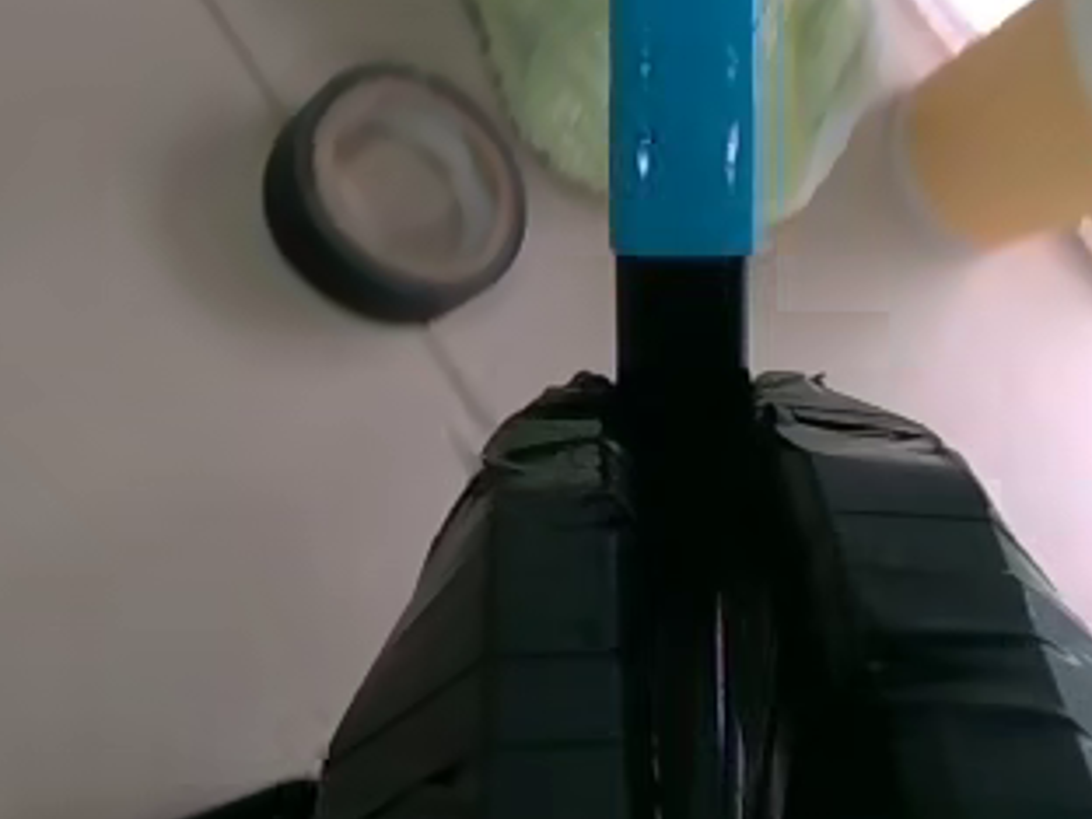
Operator: Depth to the black tape roll located at (400,257), please. Report lengths in centimeters. Return JSON.
Robot: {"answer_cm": 27.1}
Operator: How wide must the gripper open to fit around the black tape roll located at (400,257)? Report lengths in centimeters. Return JSON.
Robot: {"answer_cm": 5.0}
